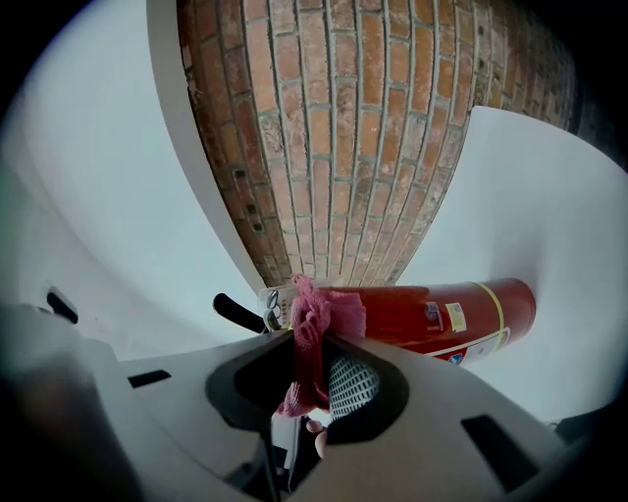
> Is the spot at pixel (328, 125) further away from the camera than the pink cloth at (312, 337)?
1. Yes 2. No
1. Yes
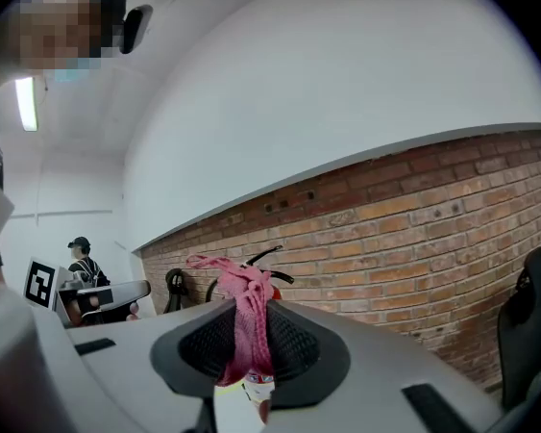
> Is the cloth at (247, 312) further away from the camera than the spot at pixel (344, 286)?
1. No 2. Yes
1. No
